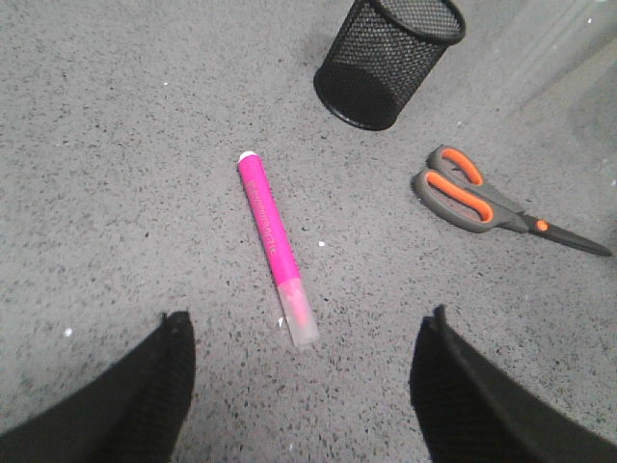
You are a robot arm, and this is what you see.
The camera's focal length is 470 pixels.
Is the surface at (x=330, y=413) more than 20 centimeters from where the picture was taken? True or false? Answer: True
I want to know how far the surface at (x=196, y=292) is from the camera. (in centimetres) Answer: 26.3 centimeters
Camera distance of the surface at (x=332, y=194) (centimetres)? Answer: 34.3 centimeters
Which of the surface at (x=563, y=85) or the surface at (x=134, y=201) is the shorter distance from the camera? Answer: The surface at (x=134, y=201)
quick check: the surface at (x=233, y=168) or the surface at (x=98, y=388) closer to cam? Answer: The surface at (x=98, y=388)
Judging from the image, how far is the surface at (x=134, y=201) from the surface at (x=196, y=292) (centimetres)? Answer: 6.8 centimeters
